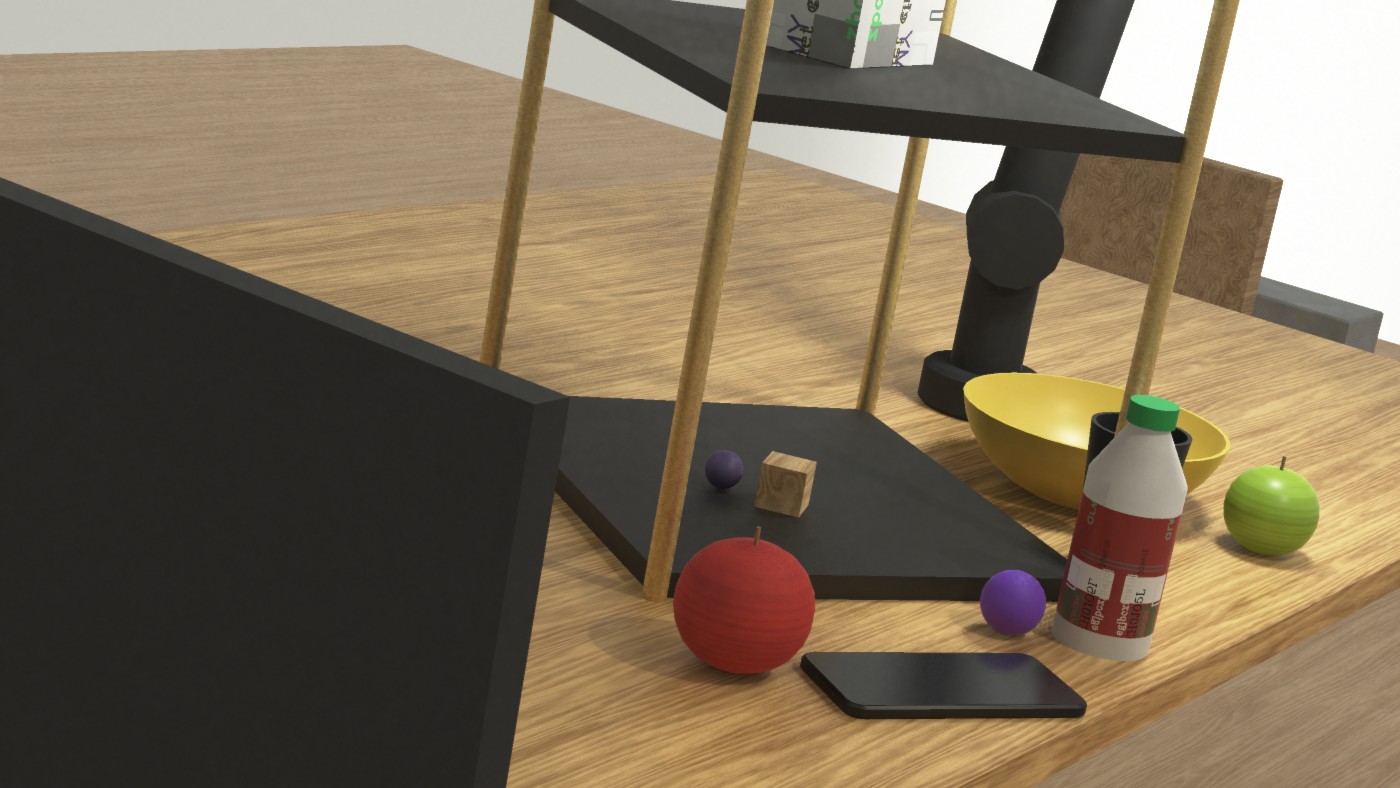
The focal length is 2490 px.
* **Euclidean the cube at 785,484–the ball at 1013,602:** 0.19 m
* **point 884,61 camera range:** 1.57 m
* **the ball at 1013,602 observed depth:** 1.49 m
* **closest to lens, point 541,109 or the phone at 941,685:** the phone at 941,685
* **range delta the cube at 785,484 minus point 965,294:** -0.36 m
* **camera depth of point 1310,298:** 4.73 m
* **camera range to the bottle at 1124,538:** 1.48 m
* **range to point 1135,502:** 1.48 m
